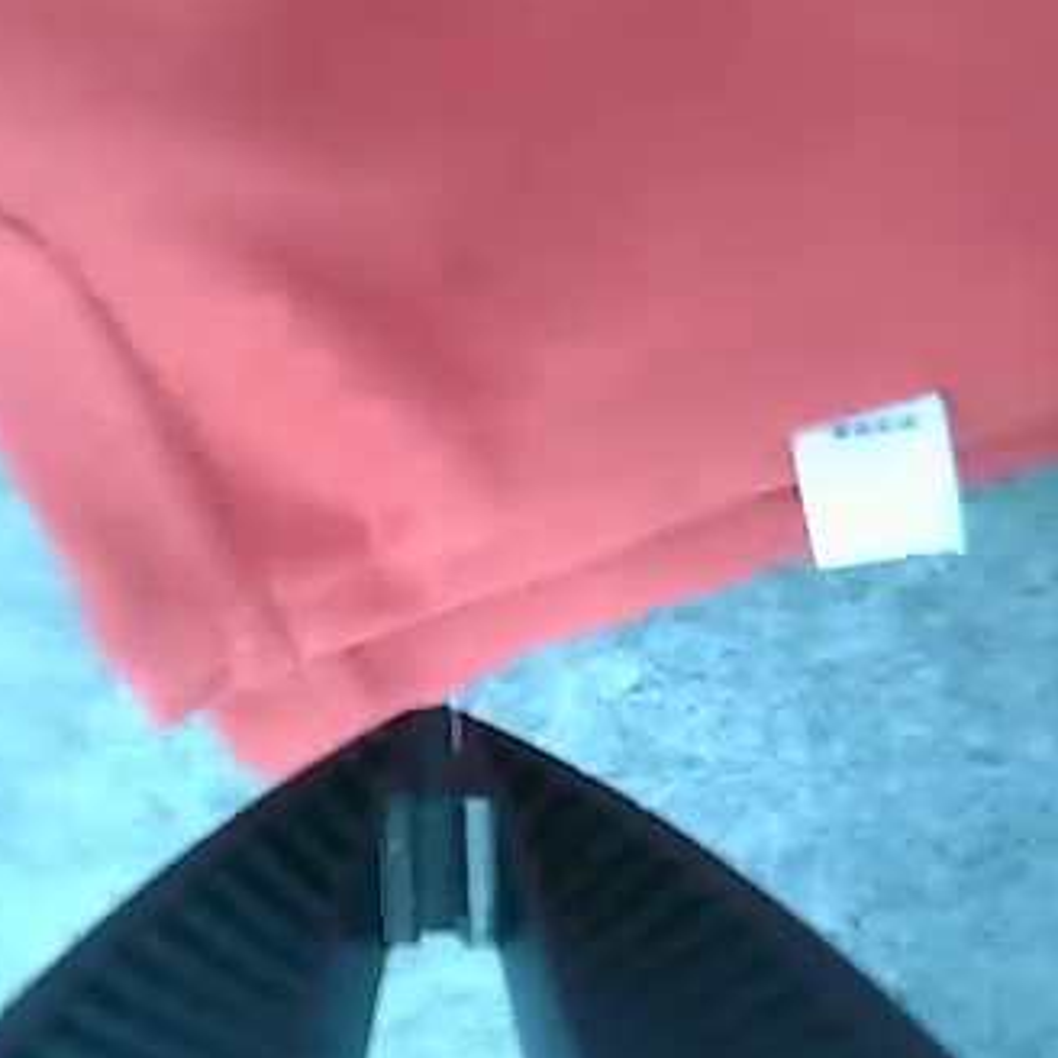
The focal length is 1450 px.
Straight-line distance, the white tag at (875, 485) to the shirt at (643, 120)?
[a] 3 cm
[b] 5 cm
b
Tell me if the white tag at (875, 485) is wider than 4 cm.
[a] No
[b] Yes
a
